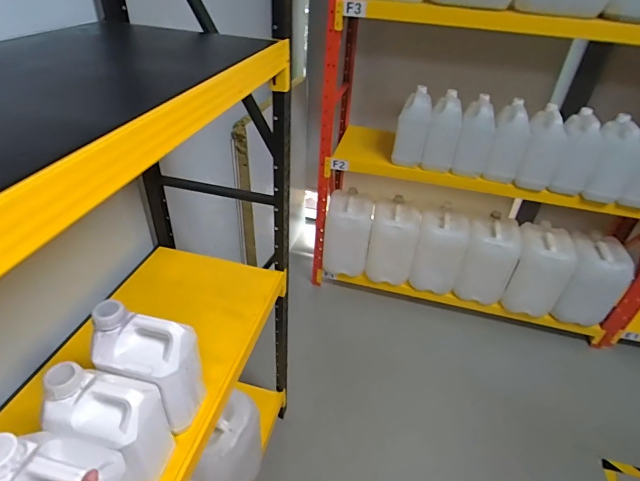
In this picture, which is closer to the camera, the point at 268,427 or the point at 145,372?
the point at 145,372

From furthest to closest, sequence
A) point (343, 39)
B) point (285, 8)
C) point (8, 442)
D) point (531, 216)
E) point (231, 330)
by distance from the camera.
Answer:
point (531, 216)
point (343, 39)
point (231, 330)
point (285, 8)
point (8, 442)

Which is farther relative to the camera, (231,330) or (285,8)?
(231,330)

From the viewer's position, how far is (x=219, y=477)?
942mm

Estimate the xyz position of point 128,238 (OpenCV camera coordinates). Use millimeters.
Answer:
(-557, -7, 1160)

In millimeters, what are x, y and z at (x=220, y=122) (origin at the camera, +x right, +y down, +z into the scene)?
(-384, -456, 1541)

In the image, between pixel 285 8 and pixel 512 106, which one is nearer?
pixel 285 8

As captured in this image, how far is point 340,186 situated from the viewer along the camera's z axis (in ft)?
7.429

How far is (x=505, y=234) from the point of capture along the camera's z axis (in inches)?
72.60

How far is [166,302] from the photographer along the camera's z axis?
1.013 m

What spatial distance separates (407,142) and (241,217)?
80.5 cm

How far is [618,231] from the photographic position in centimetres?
182.2

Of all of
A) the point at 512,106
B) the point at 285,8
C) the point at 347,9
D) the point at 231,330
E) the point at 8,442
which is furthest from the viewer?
the point at 512,106

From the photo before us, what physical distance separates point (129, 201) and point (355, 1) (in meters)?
1.031

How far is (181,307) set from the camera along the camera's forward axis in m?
1.013

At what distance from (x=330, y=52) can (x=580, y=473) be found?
187.6 centimetres

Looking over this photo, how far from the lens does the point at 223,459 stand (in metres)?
0.950

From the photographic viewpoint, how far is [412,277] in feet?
6.901

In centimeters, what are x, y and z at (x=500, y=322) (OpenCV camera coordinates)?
(94.4, 42.7, 208.2)

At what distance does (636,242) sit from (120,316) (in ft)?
6.858

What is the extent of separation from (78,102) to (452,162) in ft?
4.630

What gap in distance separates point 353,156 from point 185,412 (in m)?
1.423

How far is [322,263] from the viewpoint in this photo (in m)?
2.166
